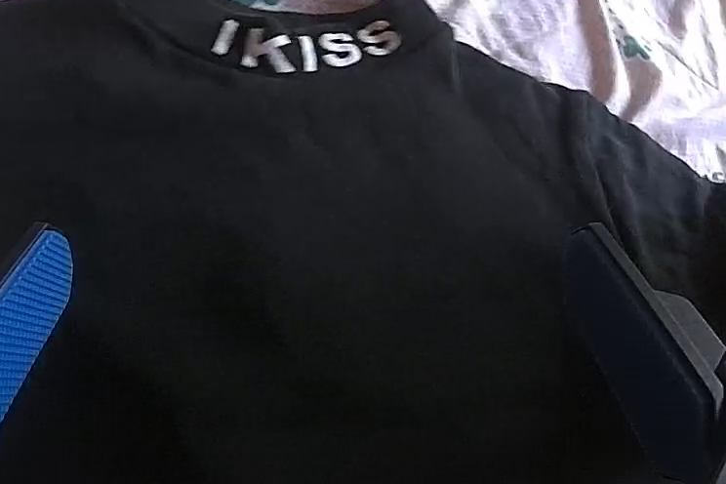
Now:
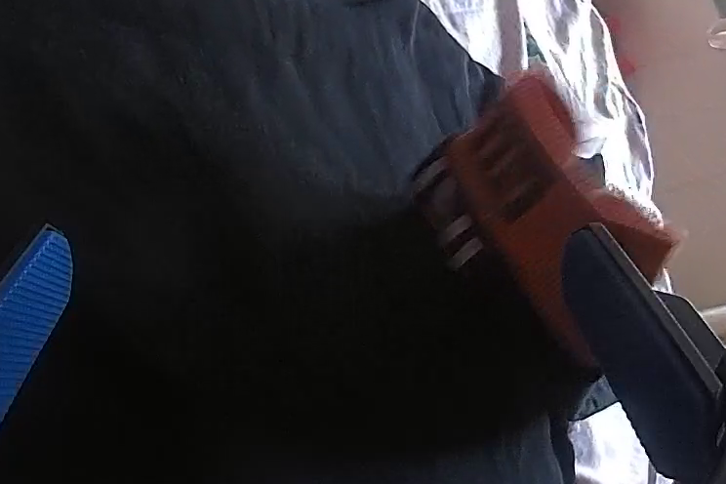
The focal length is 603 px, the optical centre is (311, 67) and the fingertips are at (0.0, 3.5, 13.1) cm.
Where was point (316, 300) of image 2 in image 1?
[346, 336]
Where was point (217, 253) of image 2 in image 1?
[235, 303]
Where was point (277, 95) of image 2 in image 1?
[291, 168]
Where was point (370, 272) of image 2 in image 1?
[412, 306]
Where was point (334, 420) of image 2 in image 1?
[370, 443]
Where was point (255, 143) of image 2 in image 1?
[269, 212]
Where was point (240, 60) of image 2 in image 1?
[249, 147]
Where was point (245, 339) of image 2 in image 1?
[267, 372]
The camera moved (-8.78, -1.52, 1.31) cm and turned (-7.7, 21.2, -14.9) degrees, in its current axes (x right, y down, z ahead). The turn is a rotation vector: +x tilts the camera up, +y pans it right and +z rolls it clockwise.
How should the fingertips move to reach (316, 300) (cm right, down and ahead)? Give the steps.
Match in image 1: (346, 336)
Lens distortion: large, but it has little effect on this depth
Corrected for the turn = (346, 336) rotated by (7.7, -21.2, 14.9) degrees = (59, 229)
Shift in x = 59 - 316 = -257 px
Pixels from centre = 59 - 311 = -252 px
Depth = (focal length * move right - pixels from centre * move ahead) / shift = (603 * (-8.78) - (-252) * 1.31) / (-257) = (-5294.34 - (-330.12)) / (-257) = -4964.22 / (-257) = 19.3 cm
Right of the camera ~ 0.2 cm
Down from the camera ~ 7.9 cm
Offset = (right, down, depth) - fingertips = (0.2, 7.9, 19.3) - (0.0, 3.5, 13.1) = (0.2, 4.4, 6.2) cm
Between the fingers? no
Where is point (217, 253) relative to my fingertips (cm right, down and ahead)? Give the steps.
Match in image 1: (235, 303)
Lens distortion: large, but it has little effect on this depth
Corrected for the turn = (235, 303) rotated by (7.7, -21.2, 14.9) degrees = (-61, 180)
Shift in x = -61 - 217 = -278 px
Pixels from centre = -61 - 311 = -372 px
Depth = (focal length * move right - pixels from centre * move ahead) / shift = (603 * (-8.78) - (-372) * 1.31) / (-278) = (-5294.34 - (-487.32)) / (-278) = -4807.02 / (-278) = 17.3 cm
Right of the camera ~ -2.8 cm
Down from the camera ~ 5.6 cm
Offset = (right, down, depth) - fingertips = (-2.8, 5.6, 17.3) - (0.0, 3.5, 13.1) = (-2.8, 2.1, 4.2) cm
Between the fingers? no
